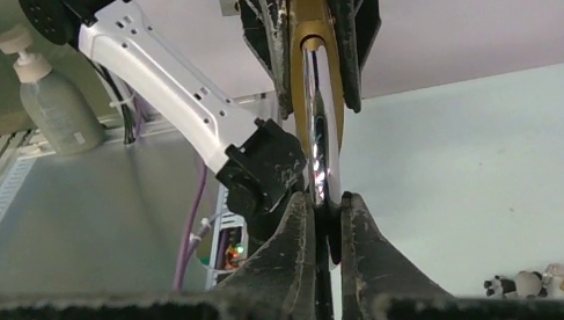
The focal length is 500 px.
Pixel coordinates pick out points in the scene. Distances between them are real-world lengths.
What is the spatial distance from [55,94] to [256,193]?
0.436m

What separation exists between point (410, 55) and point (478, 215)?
1.114ft

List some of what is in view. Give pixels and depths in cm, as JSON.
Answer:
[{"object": "panda charm", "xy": [529, 283], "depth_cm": 46.9}, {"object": "shackle", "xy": [321, 114], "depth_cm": 13.9}]

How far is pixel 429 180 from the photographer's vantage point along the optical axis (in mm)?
622

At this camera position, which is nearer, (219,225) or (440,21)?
(219,225)

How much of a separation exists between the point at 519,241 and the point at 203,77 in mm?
381

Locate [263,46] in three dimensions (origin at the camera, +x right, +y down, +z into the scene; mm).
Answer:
(-8, -50, 221)

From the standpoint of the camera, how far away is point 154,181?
2.477 ft

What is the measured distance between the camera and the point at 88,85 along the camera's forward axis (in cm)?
84.5

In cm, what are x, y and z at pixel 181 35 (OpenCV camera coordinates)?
(-15.6, -19.6, 79.5)

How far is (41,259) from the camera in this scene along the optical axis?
0.693m

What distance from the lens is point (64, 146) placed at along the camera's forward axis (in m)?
0.836

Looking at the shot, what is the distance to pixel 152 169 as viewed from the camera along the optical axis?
2.543 feet

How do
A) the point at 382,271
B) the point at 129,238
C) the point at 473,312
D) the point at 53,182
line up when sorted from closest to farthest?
1. the point at 473,312
2. the point at 382,271
3. the point at 129,238
4. the point at 53,182

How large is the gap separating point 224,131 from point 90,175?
38.4 centimetres

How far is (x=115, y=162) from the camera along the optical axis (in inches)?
31.97

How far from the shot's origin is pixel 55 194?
79.2 cm

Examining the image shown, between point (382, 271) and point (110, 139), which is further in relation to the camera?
point (110, 139)
